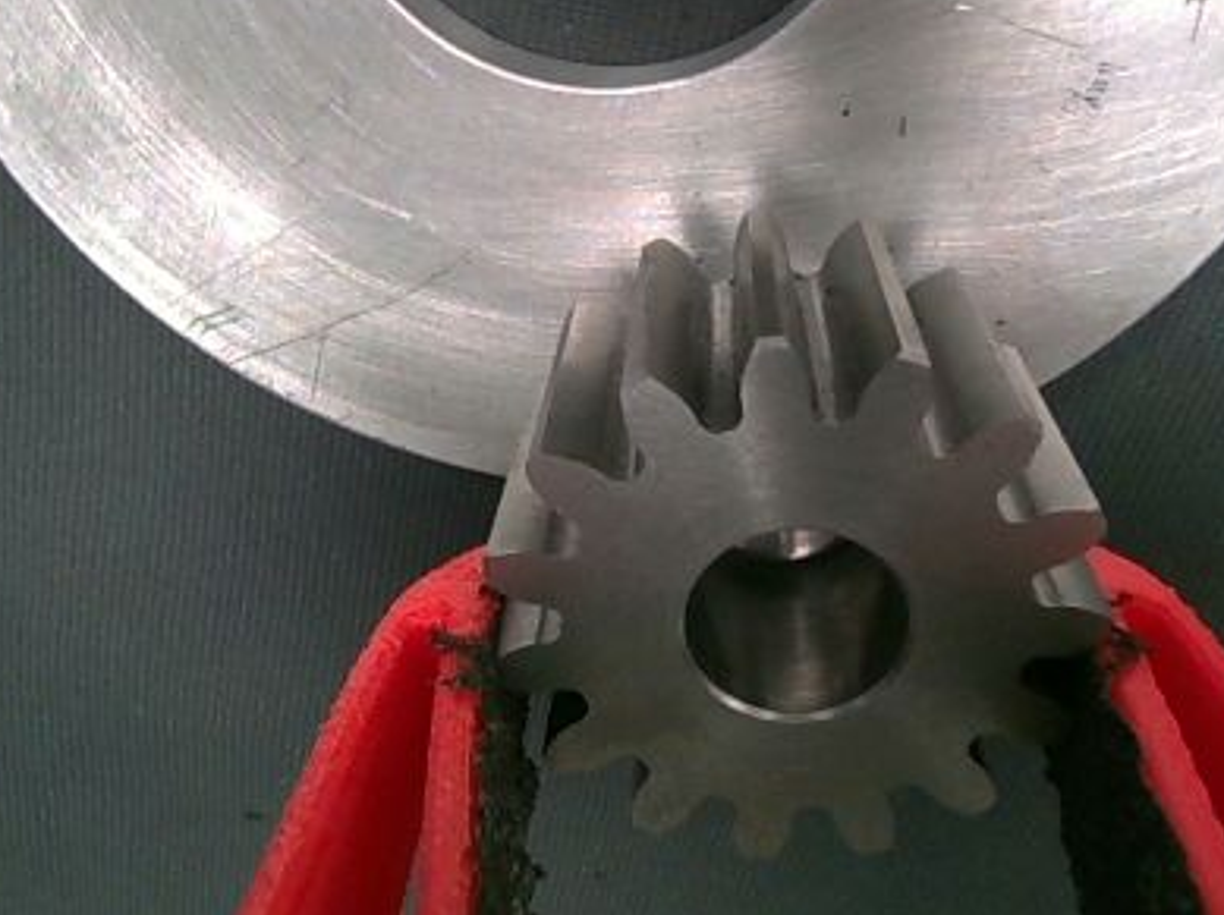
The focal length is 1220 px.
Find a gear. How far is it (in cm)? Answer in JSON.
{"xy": [800, 520], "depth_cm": 7.6}
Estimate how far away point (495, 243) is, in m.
0.119
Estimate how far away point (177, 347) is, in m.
0.131
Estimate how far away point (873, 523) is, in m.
0.076
